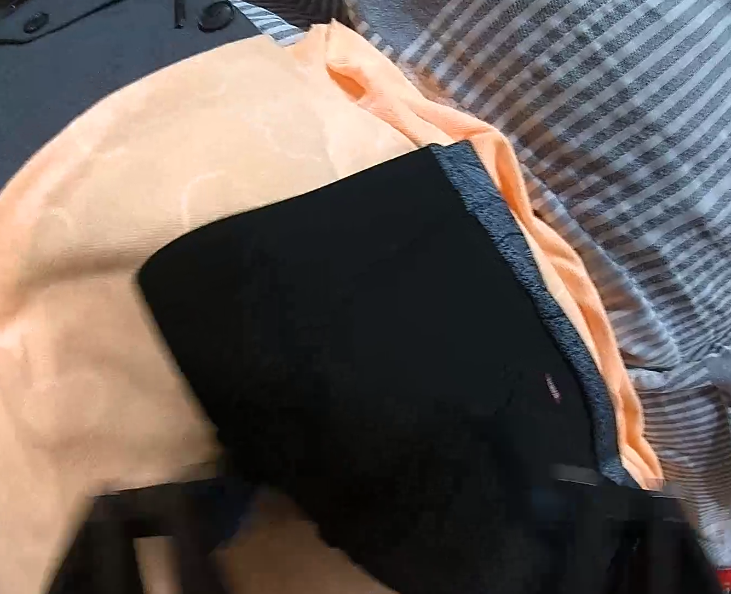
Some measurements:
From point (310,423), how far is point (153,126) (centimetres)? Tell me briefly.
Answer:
Approximately 12.6 centimeters.
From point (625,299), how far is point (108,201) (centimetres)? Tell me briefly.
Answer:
Approximately 28.9 centimeters.
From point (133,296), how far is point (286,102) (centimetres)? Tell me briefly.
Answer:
Approximately 10.9 centimeters.
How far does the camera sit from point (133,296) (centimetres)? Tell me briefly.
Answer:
The camera is 9.3 centimeters from point (133,296).
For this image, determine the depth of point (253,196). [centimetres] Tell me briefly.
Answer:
Maybe 11.9 centimeters.
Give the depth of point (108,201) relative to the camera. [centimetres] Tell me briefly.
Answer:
It's 8.6 centimeters away.
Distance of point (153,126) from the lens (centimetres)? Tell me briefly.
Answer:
I'd say 10.0 centimeters.
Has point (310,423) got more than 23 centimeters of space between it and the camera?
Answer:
no
